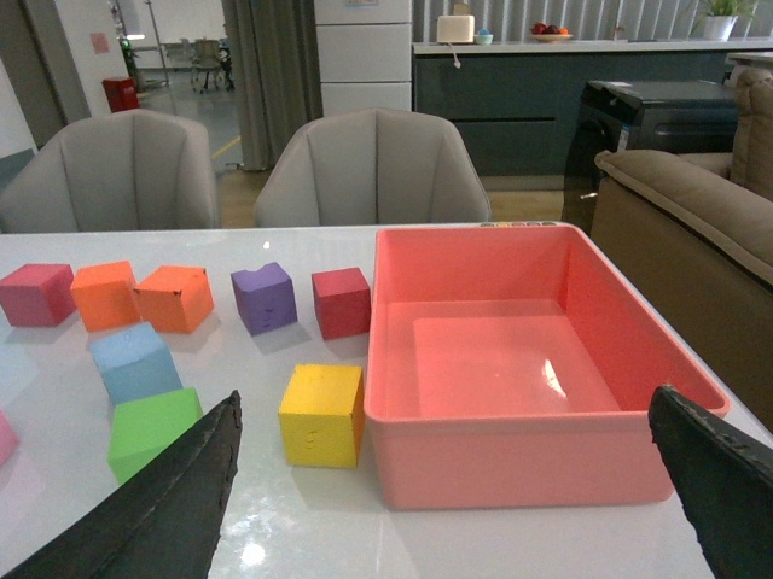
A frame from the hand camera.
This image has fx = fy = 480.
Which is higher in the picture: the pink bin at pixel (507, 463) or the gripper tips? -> the gripper tips
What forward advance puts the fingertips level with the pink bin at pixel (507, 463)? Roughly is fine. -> 16 centimeters
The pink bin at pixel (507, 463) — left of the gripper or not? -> no
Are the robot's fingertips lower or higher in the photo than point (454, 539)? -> higher
